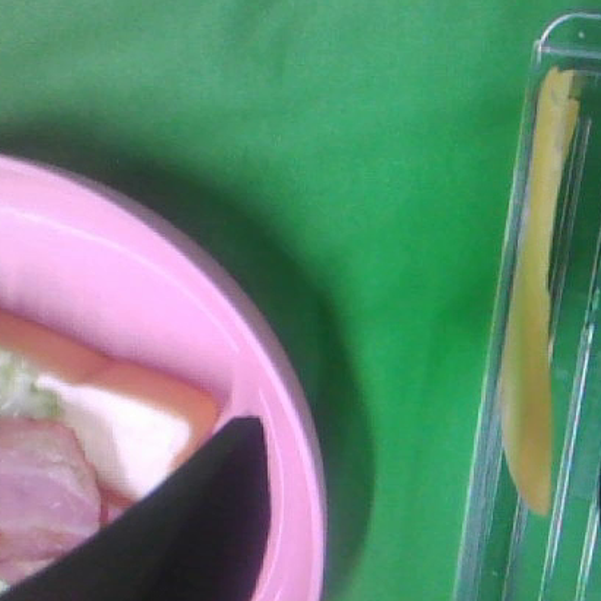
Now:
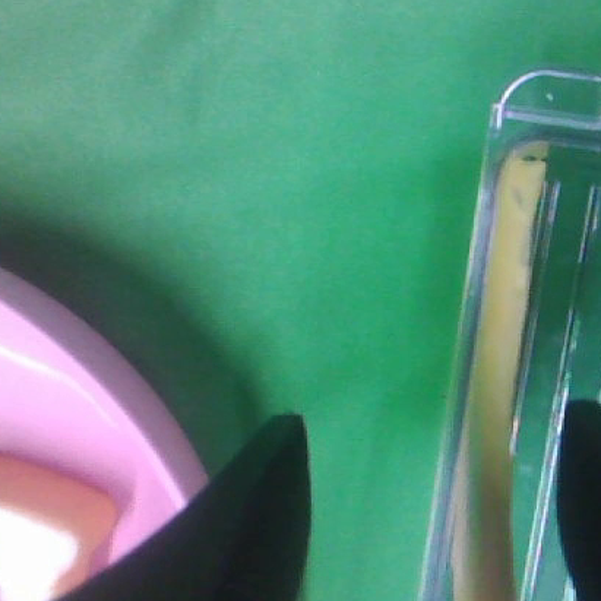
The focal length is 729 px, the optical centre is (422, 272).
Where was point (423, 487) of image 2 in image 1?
[473, 388]
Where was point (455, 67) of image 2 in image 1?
[502, 23]
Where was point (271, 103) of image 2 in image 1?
[345, 57]
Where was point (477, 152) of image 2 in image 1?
[521, 97]
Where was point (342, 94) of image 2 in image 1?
[406, 48]
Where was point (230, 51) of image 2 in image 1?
[310, 13]
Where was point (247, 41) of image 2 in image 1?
[325, 4]
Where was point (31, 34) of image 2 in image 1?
[144, 1]
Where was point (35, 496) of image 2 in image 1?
[153, 388]
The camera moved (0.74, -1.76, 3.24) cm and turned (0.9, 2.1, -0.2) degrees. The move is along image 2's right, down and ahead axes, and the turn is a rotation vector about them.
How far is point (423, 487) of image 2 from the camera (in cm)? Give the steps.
Match in image 1: (473, 388)
Lens distortion: small
With the camera's turn undone = (473, 388) rotated by (-0.9, -2.1, 0.2) degrees = (446, 400)
Shift in y = 400 − 487 = -87 px
Pixels from centre = 400 − 272 = 128 px
Depth = (focal length × move down − pixels from centre × move ahead) / shift = (729 × (-1.76) − 128 × 3.24) / (-87) = (-1283.04 − 414.72) / (-87) = -1697.76 / (-87) = 19.5 cm
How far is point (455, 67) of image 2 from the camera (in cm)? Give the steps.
Match in image 1: (502, 23)
Lens distortion: small
With the camera's turn undone = (502, 23) rotated by (-0.9, -2.1, 0.2) degrees = (476, 37)
Shift in y = 37 − 67 = -30 px
Pixels from centre = 37 − 272 = -235 px
Depth = (focal length × move down − pixels from centre × move ahead) / shift = (729 × (-1.76) − (-235) × 3.24) / (-30) = (-1283.04 − (-761.4)) / (-30) = -521.64 / (-30) = 17.4 cm
